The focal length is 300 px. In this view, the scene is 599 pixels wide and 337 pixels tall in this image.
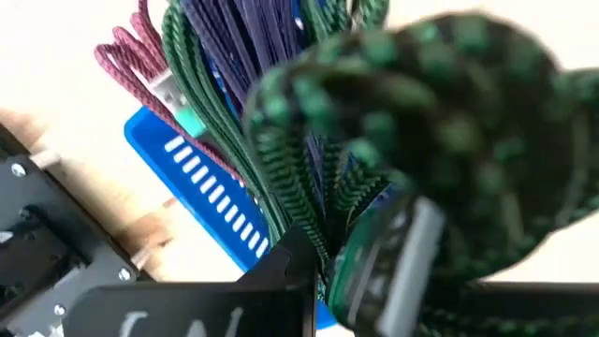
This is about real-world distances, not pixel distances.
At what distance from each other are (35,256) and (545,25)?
34.2cm

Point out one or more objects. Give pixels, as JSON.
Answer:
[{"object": "green braided USB cable", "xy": [309, 178]}]

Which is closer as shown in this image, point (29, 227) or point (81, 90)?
point (81, 90)

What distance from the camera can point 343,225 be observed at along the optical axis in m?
0.090

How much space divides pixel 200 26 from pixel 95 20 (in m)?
0.147

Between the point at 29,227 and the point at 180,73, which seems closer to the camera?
the point at 180,73

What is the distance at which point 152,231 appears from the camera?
250 mm

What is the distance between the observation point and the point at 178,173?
151mm

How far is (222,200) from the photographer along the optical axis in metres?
0.163

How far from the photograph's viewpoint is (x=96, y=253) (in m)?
0.243

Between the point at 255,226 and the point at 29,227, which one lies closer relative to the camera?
the point at 255,226

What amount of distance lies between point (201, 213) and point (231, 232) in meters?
0.019

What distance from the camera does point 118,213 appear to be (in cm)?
24.9

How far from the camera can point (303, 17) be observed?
8.7 centimetres

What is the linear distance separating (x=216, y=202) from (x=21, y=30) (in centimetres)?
17.6

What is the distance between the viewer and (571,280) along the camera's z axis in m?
0.198

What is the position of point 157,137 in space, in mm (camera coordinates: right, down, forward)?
(-71, -17, 148)

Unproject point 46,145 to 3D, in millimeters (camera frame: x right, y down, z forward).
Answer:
(-198, -20, 232)
